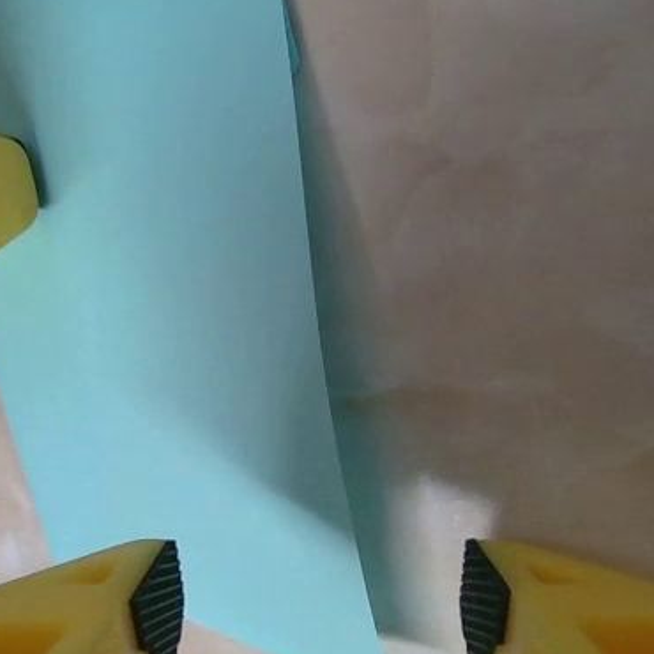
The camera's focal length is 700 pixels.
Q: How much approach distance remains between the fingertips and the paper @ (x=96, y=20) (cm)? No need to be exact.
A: 5 cm
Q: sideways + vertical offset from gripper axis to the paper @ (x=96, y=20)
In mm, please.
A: left 35 mm, up 66 mm
